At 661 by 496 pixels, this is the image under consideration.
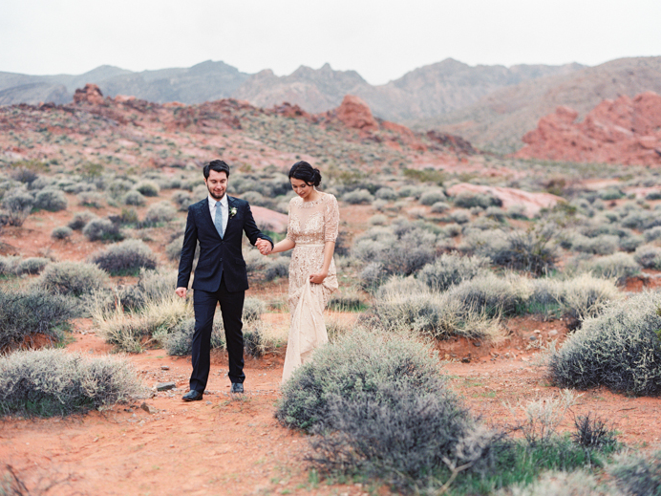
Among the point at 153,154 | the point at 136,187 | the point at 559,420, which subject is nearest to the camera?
the point at 559,420

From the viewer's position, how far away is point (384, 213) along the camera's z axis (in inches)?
601

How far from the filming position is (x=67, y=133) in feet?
114

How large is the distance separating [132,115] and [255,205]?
3742 cm

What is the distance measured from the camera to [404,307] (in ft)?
19.4

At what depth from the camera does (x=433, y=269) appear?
7.70m

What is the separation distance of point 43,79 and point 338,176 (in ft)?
131

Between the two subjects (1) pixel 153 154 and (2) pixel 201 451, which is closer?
(2) pixel 201 451

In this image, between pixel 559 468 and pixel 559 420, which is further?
pixel 559 420

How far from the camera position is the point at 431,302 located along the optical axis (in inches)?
236

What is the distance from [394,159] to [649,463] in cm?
4153

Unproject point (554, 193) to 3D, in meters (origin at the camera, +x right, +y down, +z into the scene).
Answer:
(12.44, -3.03, 23.54)

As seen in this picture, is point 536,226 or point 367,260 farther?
point 536,226

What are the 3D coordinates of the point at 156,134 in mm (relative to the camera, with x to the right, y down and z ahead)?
(-16230, -10583, 39369)

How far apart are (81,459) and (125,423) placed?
0.61 meters

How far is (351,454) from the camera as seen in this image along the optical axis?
2344mm

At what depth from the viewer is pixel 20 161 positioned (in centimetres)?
1953

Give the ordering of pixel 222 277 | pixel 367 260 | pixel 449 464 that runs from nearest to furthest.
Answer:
pixel 449 464 < pixel 222 277 < pixel 367 260

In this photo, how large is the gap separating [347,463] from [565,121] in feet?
242

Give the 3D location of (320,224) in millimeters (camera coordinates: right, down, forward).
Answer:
(-92, -220, 3894)

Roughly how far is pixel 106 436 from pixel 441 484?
7.88 feet

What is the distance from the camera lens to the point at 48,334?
5.60m

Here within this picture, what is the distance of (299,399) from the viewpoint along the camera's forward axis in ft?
10.3
